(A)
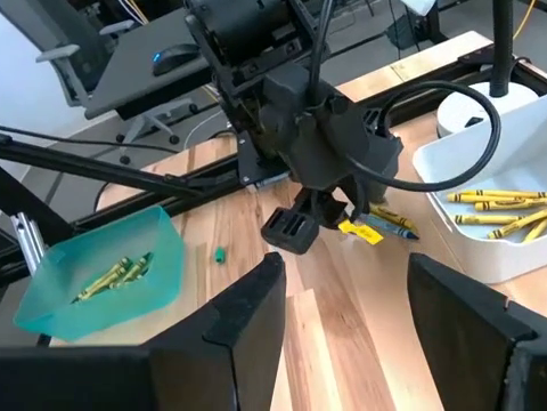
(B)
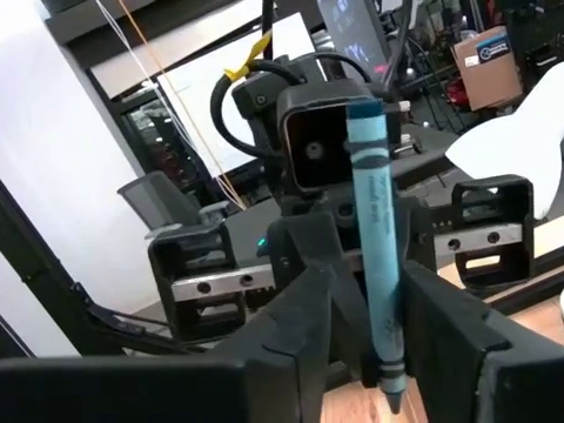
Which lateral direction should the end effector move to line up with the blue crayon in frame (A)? Right
